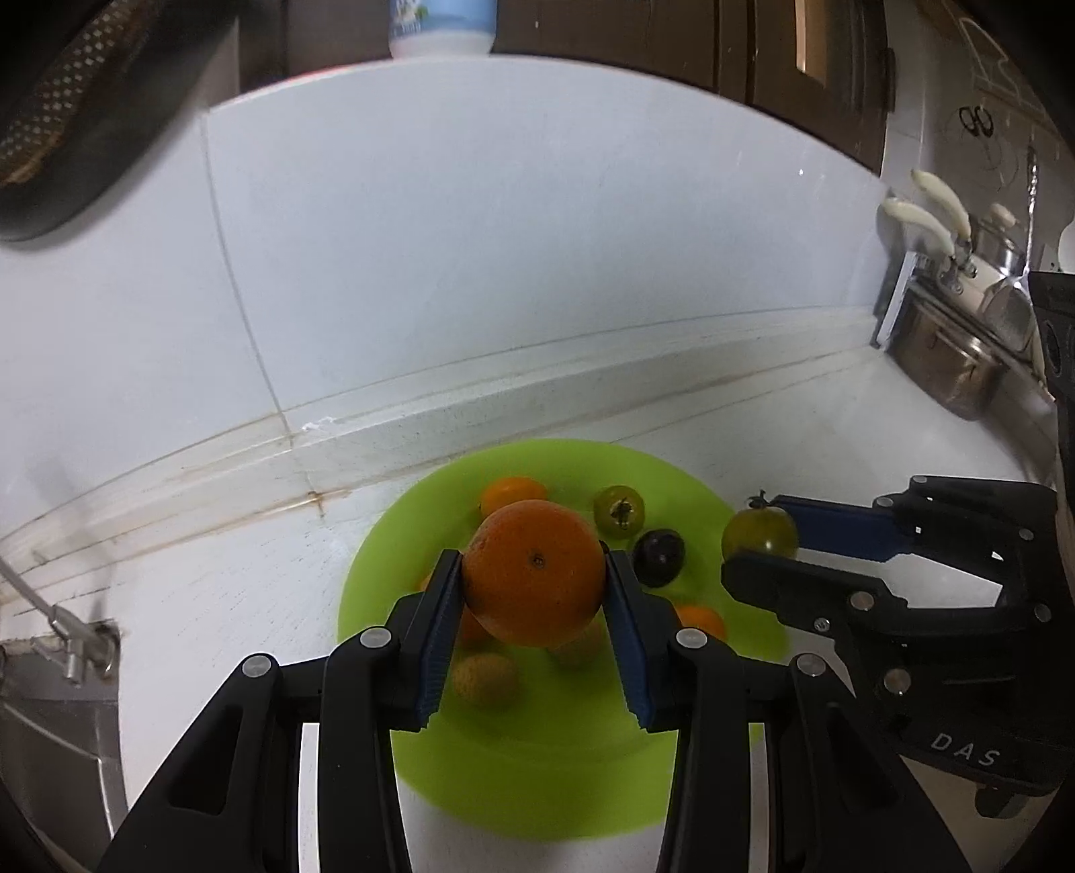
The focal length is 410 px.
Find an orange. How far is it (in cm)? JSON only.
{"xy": [531, 562], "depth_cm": 9.4}
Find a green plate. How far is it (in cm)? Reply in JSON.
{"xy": [565, 765], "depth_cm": 13.4}
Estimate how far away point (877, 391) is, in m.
0.355
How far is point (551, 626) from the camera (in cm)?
9.2
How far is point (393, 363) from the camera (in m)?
0.230
